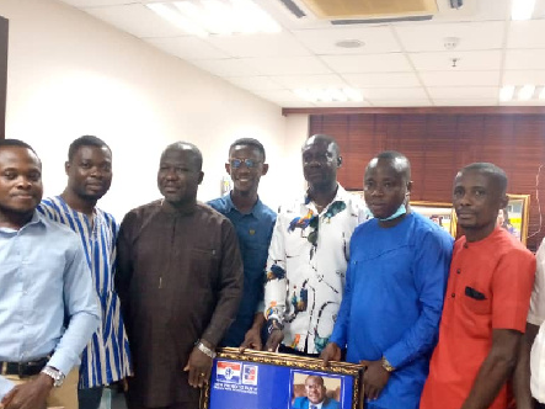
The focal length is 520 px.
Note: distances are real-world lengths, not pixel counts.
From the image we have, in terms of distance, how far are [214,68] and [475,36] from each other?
7.93 ft

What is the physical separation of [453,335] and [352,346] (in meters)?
0.42

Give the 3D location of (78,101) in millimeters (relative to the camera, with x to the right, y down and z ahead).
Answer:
(-1306, -688, 3575)

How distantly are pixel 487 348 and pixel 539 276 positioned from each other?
0.89 ft

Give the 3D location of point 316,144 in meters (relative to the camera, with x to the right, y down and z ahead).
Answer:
(0.19, -0.25, 2.20)

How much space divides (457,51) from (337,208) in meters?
2.50

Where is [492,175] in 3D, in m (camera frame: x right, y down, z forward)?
(0.72, -0.09, 1.69)

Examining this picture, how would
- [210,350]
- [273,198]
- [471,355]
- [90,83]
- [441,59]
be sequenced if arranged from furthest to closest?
[273,198] > [441,59] > [90,83] > [210,350] > [471,355]

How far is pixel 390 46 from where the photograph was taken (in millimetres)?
4028

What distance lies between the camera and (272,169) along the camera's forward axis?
7.01 metres

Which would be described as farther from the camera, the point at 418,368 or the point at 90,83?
the point at 90,83

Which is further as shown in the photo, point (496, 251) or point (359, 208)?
point (359, 208)

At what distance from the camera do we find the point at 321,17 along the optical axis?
3318 millimetres

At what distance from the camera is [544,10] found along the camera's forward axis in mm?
3192

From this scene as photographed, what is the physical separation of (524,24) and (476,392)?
2763mm

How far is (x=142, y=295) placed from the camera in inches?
80.2

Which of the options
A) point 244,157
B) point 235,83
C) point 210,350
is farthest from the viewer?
point 235,83

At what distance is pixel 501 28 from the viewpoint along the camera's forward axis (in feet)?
11.5

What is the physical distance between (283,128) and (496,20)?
164 inches

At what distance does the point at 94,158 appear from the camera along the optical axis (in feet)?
6.96

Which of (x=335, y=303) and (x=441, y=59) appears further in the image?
(x=441, y=59)

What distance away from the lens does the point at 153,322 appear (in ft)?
6.60

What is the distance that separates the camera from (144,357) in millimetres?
2020
